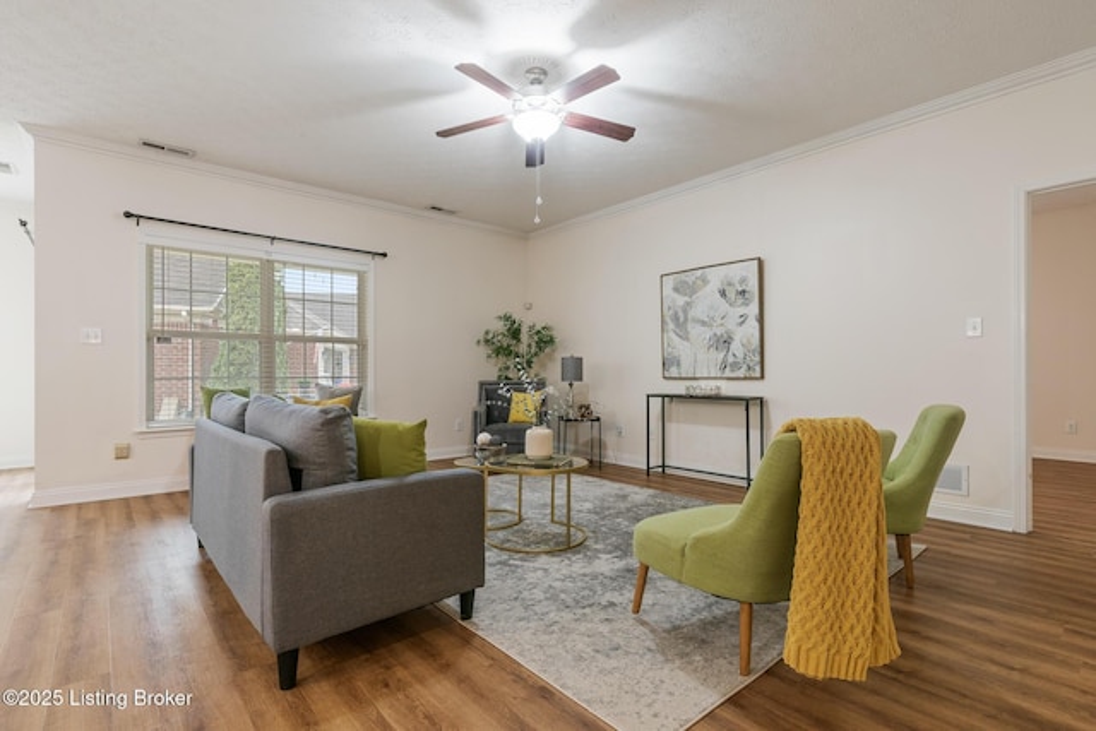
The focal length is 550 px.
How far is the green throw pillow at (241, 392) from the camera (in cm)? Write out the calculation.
Endpoints: (201, 395), (250, 395)
Actual size ≈ 35.8 cm
Apparent size = 250 - 201 = 49 px
Depth = focal length × actual size / apparent size = 550 × 35.8 / 49 = 401.8 cm
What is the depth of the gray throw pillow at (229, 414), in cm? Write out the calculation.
Endpoints: (209, 405), (245, 414)
Actual size ≈ 18.6 cm
Apparent size = √((245 - 209)² + (414 - 405)²) = 37 px
Depth = focal length × actual size / apparent size = 550 × 18.6 / 37 = 276.5 cm
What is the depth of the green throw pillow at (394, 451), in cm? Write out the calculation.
Endpoints: (356, 448), (425, 448)
Actual size ≈ 26.9 cm
Apparent size = 425 - 356 = 69 px
Depth = focal length × actual size / apparent size = 550 × 26.9 / 69 = 214.4 cm
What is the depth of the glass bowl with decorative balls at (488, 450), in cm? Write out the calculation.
Endpoints: (473, 448), (507, 448)
Actual size ≈ 20.0 cm
Apparent size = 507 - 473 = 34 px
Depth = focal length × actual size / apparent size = 550 × 20.0 / 34 = 323.5 cm
